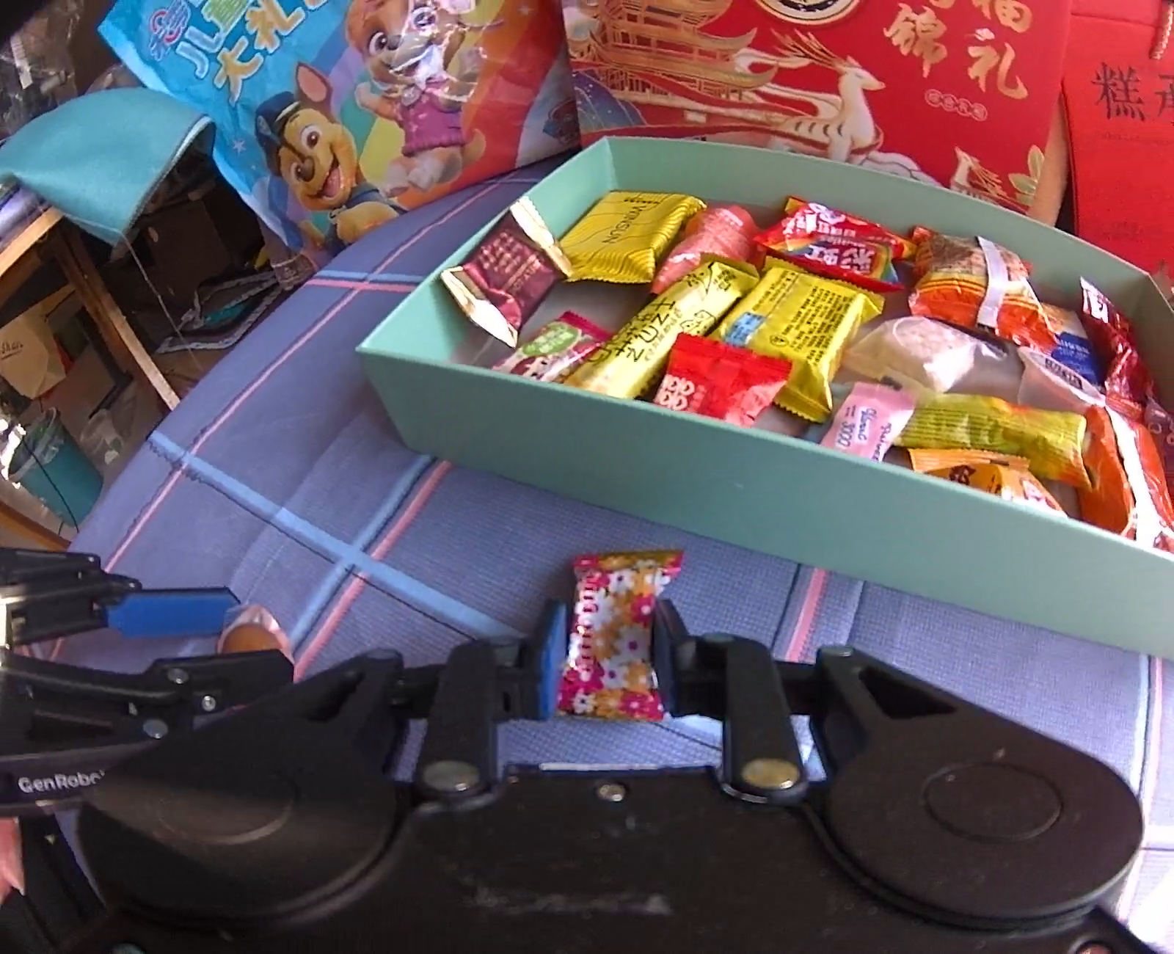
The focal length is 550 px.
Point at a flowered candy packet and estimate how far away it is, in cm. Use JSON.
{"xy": [609, 680], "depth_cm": 13.6}
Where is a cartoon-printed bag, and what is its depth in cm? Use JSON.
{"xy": [348, 114], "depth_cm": 33.9}
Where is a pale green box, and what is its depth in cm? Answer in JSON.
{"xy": [776, 494], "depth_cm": 15.3}
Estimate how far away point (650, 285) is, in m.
0.270
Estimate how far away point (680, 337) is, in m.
0.218
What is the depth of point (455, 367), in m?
0.169
